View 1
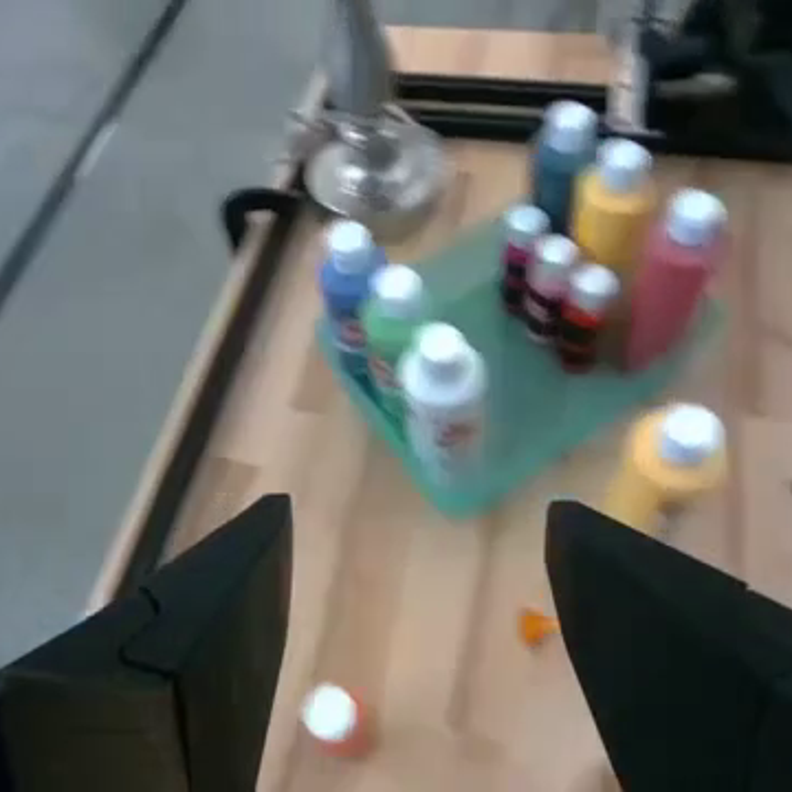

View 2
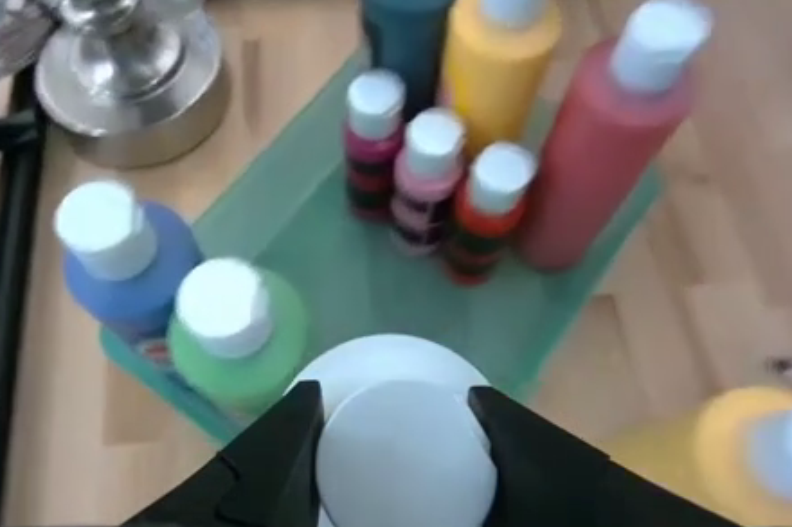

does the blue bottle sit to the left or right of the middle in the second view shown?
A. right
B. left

B

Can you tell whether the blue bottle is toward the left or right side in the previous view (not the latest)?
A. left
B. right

B

